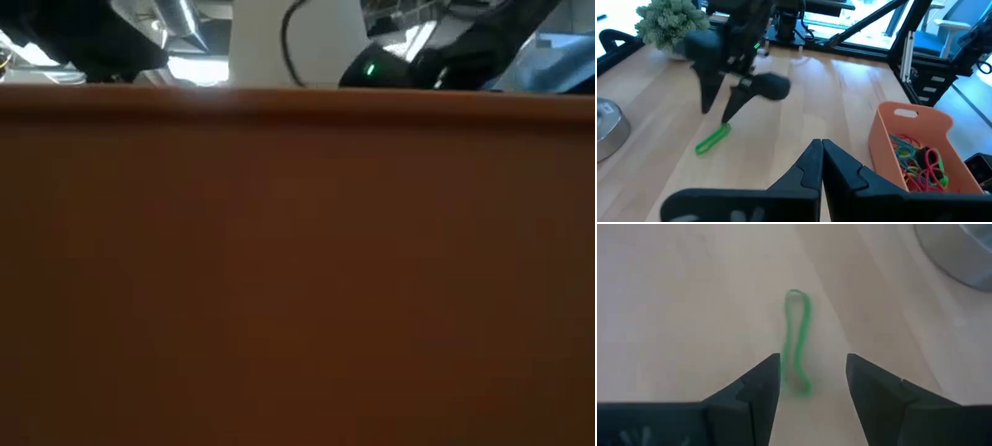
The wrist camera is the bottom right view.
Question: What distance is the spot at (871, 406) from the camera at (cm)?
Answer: 8.0 cm.

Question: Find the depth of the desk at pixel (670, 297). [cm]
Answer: 14.9 cm.

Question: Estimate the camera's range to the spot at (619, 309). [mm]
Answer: 145 mm.

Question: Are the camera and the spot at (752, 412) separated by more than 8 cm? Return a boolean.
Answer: False

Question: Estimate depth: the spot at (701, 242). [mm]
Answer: 160 mm.

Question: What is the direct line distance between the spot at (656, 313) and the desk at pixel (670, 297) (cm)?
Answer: 1.6 cm.

